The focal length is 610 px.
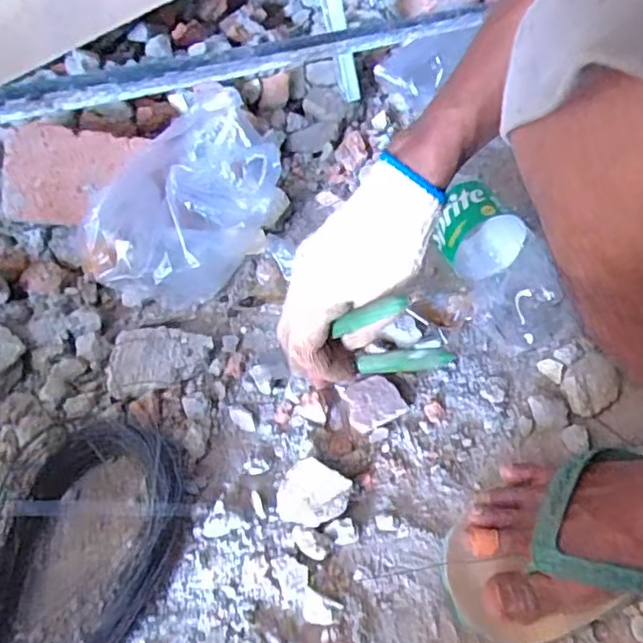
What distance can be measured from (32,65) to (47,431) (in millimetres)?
461

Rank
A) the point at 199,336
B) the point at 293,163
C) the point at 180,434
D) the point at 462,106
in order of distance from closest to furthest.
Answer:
the point at 462,106
the point at 180,434
the point at 199,336
the point at 293,163

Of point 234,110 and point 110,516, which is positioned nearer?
point 110,516

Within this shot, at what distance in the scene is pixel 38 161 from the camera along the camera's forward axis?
631mm

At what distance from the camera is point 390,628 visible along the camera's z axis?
0.437 metres

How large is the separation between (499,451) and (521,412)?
0.045 metres

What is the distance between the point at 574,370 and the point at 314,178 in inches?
15.88

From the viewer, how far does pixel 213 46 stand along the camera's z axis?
2.710 feet

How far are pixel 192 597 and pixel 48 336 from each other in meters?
0.302

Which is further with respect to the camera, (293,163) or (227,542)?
(293,163)

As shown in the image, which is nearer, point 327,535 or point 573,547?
point 573,547

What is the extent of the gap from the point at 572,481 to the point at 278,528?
22.6 centimetres

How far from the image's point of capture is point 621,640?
41.9 cm

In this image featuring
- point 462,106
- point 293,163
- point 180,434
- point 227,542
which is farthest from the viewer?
point 293,163

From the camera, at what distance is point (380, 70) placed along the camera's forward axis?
0.821 m

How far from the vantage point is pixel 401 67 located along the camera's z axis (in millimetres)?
823

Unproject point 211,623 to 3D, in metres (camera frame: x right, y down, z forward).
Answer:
(-0.079, 0.217, 0.441)

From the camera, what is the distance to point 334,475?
494 millimetres

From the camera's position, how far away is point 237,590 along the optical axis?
45.5cm

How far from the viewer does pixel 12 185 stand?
62.6 cm

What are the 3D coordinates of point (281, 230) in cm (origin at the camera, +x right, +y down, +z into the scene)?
(-4.7, -10.9, 73.0)

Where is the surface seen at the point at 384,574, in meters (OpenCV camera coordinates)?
(0.048, 0.192, 0.466)

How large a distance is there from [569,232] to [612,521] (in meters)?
0.344
